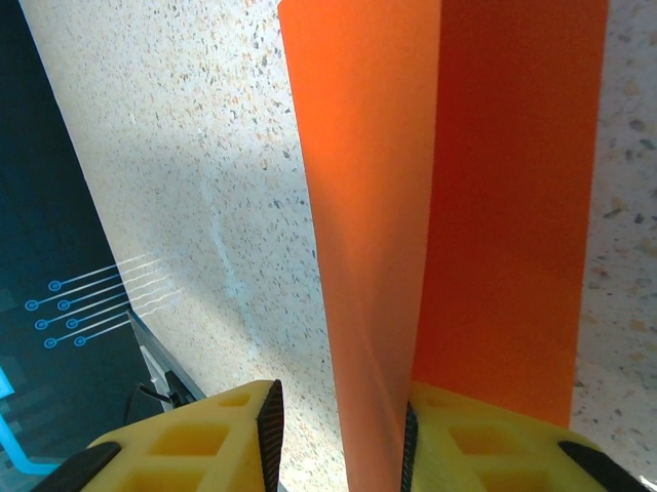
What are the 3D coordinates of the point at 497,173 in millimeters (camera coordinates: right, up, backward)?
(38, 17, -91)

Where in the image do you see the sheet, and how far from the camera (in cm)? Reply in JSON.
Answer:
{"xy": [494, 204], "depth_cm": 9.4}

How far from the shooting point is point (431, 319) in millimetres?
118

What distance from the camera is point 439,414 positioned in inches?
2.81

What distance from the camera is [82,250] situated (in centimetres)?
66.5

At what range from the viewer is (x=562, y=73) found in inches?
3.01

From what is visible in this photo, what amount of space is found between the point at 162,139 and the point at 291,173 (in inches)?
5.84

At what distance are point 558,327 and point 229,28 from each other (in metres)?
0.158

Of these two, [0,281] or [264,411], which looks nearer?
[264,411]

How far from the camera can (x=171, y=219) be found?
31.5cm

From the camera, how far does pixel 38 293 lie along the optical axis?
638 millimetres

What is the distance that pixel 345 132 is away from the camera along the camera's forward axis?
12.2 centimetres

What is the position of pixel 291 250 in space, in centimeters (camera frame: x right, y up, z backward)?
(-1.8, 0.0, -18.5)

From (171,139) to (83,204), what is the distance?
0.500 metres

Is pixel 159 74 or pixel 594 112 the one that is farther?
pixel 159 74

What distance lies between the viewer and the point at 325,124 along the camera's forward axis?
0.127 m

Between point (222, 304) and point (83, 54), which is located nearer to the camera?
point (222, 304)

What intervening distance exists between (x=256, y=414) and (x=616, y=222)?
0.260 feet
